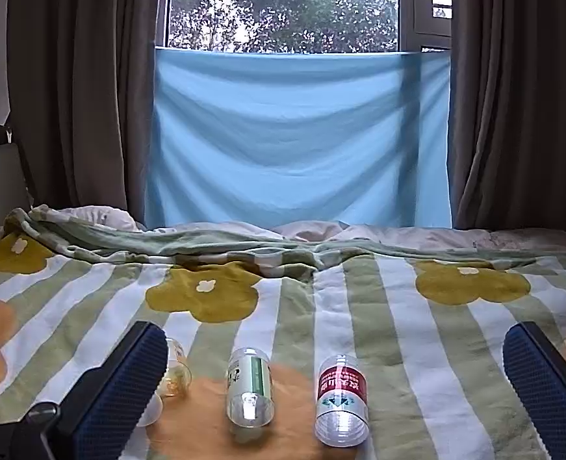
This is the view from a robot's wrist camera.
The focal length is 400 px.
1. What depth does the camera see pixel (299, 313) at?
28.3 inches
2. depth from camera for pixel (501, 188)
45.9 inches
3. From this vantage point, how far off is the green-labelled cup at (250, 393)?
18.0 inches
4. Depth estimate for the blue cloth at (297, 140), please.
51.9 inches
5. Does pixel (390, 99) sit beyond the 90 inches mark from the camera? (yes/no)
no
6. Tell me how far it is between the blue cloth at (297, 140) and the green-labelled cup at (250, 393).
39.4 inches
